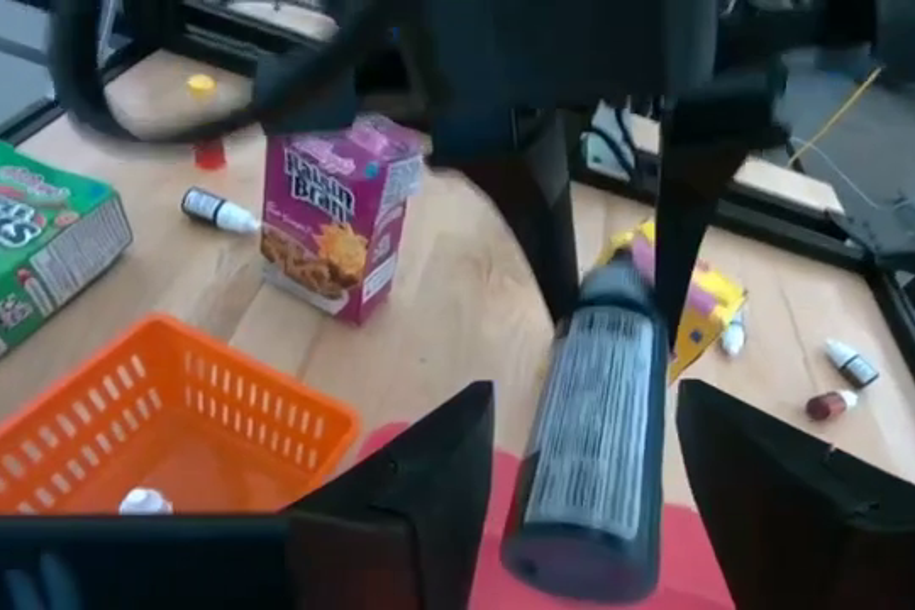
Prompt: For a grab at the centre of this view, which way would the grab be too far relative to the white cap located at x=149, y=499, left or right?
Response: right

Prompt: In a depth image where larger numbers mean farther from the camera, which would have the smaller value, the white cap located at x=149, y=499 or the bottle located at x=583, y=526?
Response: the bottle

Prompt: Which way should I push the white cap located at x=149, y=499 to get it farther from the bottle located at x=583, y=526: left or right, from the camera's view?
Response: left

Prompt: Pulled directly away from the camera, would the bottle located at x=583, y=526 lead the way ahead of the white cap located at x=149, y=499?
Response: no

